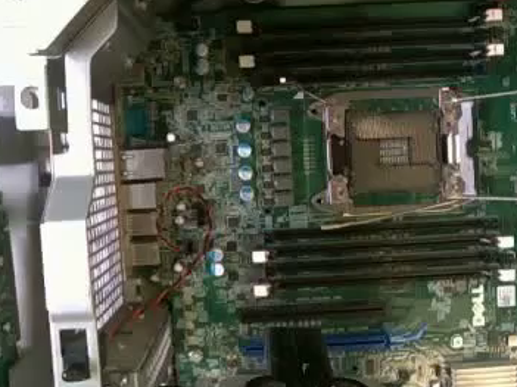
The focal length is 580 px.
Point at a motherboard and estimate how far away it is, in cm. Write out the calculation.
Position in the image: (340, 169)
Opposite edges: (363, 4), (374, 382)
Size in the image = sqrt((374 - 363)^2 + (382 - 4)^2) = 378 px
Physical size: about 23.7 cm
Distance from the camera = focal length * physical size / size in the image = 580 * 23.7 / 378 = 36.4 cm
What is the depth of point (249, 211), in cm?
36.0
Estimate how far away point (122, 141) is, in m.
0.335
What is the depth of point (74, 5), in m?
0.208
